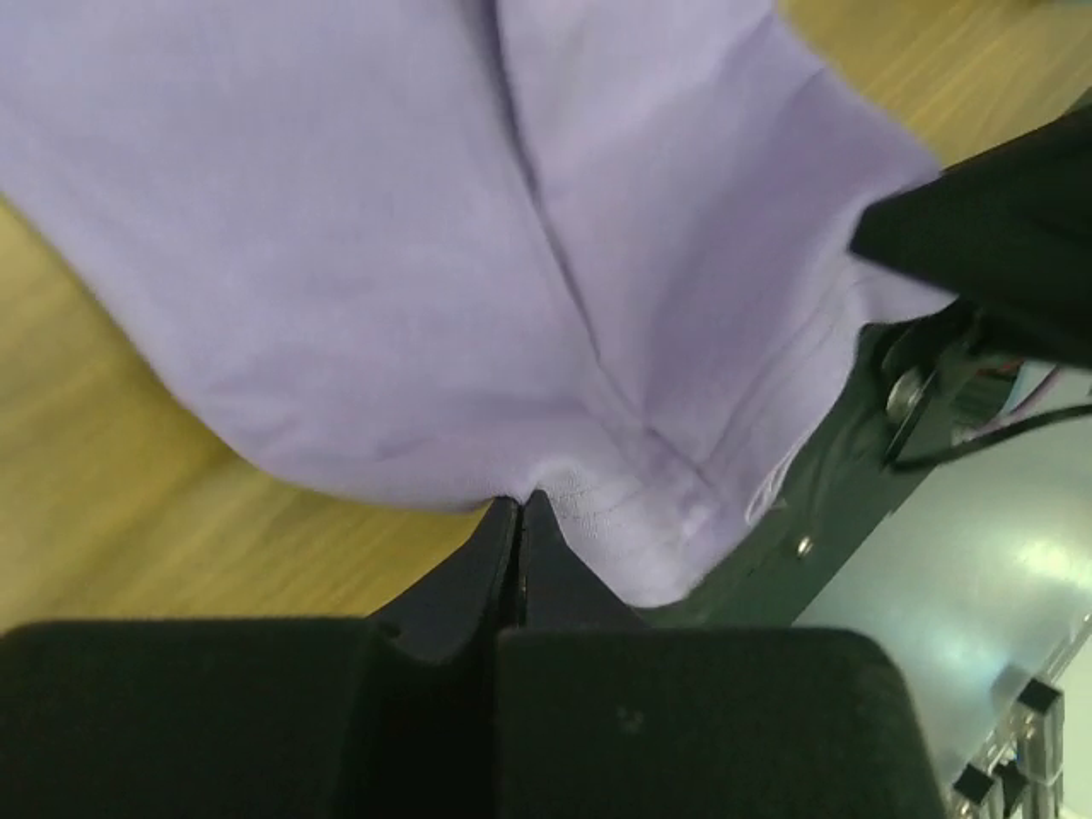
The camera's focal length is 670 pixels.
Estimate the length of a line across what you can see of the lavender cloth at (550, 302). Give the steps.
True size ≈ 21.4 cm
Endpoints: (103, 302), (944, 302)
Size in pixels = 944 - 103 = 841 px
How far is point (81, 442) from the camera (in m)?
0.166
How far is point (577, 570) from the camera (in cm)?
9.6
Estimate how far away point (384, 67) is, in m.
0.182
